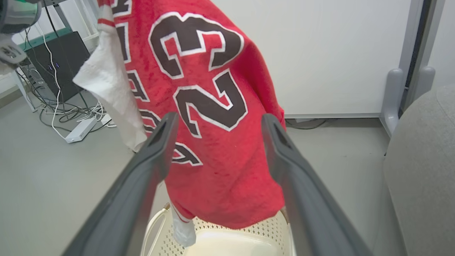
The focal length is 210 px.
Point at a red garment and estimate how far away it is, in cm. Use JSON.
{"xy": [197, 69], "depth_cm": 13.4}
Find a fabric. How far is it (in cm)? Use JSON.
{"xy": [441, 158], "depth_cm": 28.6}
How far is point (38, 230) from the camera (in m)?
0.719
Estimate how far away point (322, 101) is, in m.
0.747
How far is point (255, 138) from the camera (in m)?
0.159
